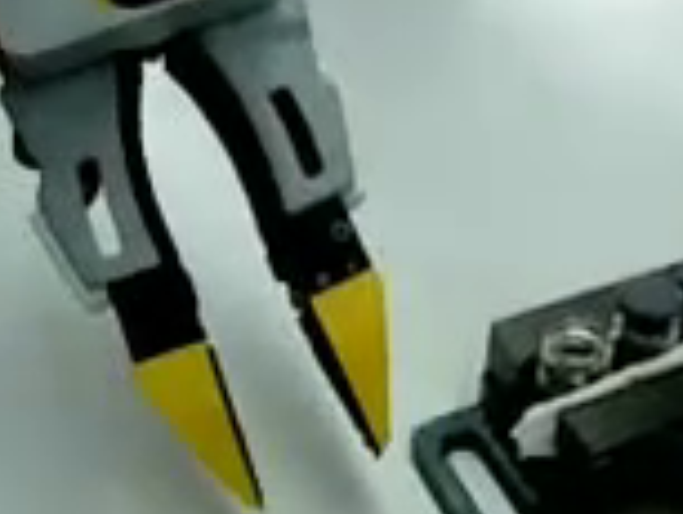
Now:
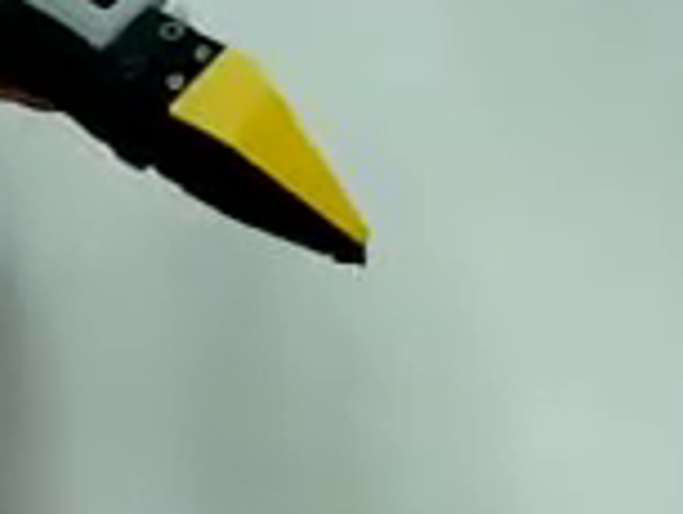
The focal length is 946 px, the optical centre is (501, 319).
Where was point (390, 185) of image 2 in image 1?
hidden
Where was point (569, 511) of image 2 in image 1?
[494, 292]
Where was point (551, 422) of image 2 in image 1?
[466, 253]
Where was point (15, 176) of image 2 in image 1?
out of view
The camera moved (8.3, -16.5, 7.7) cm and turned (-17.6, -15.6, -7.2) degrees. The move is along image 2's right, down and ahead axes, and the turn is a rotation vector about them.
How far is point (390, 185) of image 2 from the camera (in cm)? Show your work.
Match in image 1: hidden, so can't triangulate
Estimated depth ≈ 32.4 cm
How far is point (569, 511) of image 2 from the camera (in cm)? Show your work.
Match in image 1: (494, 292)
Lens distortion: small
Corrected for the turn = (494, 292) rotated by (17.6, 15.6, 7.2) degrees = (790, -2)
Disparity in y = -2 - 511 = -513 px
Pixels from centre = -2 - 319 = -321 px
Depth = (focal length * move down - pixels from centre * move ahead) / disparity = (946 * (-16.5) - (-321) * 7.7) / (-513) = (-15609 - (-2471.7)) / (-513) = -13137.3 / (-513) = 25.6 cm
